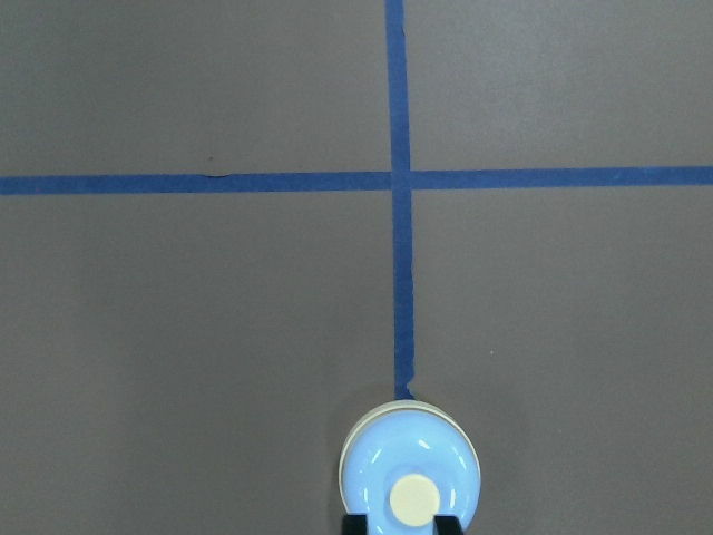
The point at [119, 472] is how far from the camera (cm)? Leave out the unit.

24.7

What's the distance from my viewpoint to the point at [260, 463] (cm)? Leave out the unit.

24.6

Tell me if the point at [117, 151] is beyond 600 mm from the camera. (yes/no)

No.

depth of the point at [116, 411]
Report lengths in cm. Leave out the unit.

25.0

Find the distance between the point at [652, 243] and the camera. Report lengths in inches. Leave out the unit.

9.9

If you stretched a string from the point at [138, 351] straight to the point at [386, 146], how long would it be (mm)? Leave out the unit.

160

